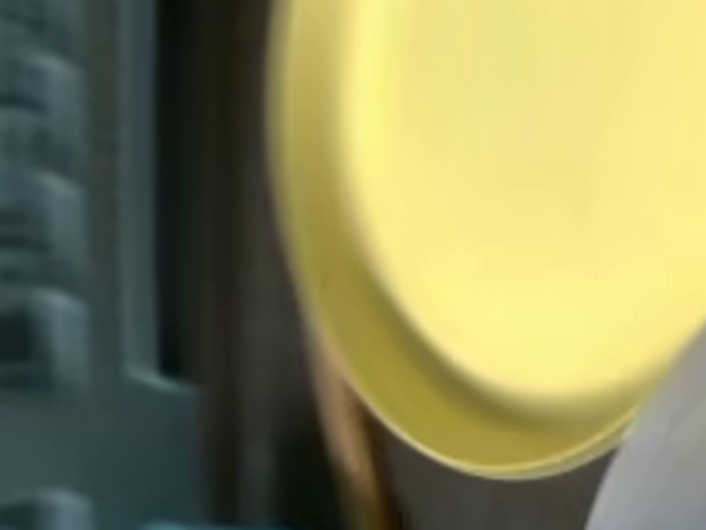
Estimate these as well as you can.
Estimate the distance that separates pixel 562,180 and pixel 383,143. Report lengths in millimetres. 74 mm
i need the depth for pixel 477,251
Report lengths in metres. 0.284 m
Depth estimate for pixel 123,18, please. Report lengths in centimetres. 39.6 cm
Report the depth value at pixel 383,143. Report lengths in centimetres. 31.6 cm
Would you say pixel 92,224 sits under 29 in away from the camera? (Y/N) Y
